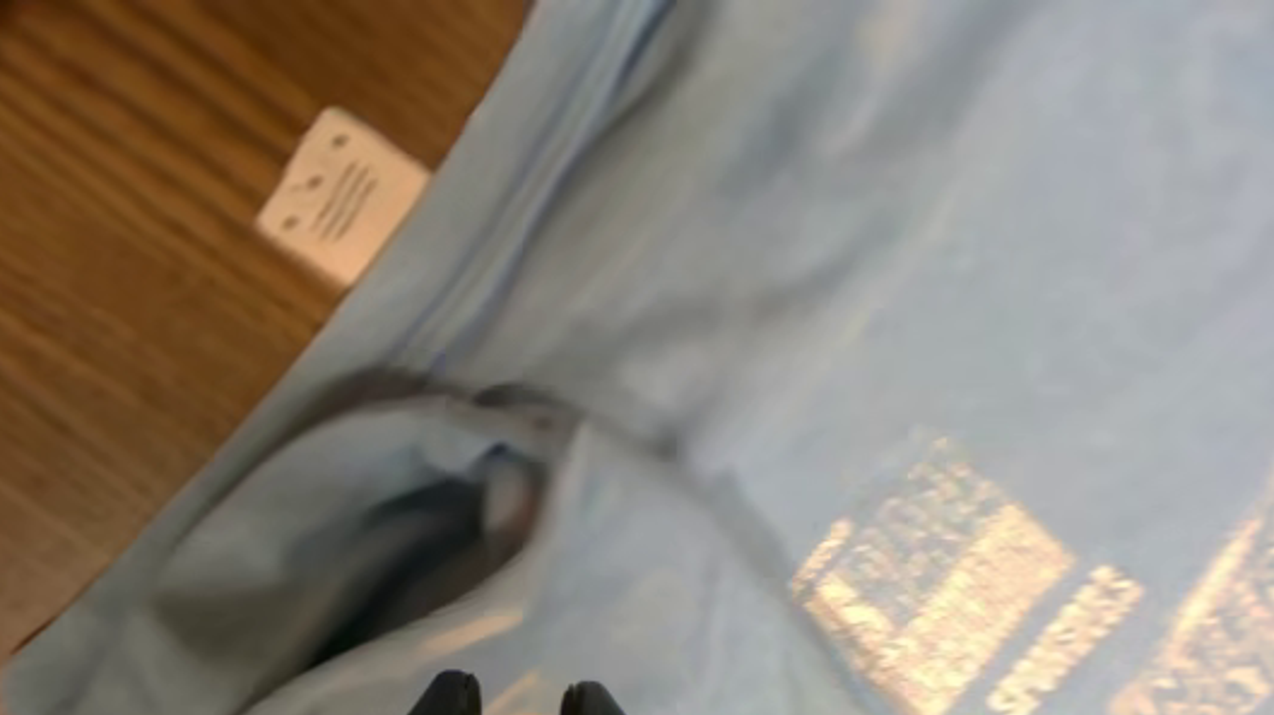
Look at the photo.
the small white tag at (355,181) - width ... 0.022 m
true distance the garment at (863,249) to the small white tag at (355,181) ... 0.103 m
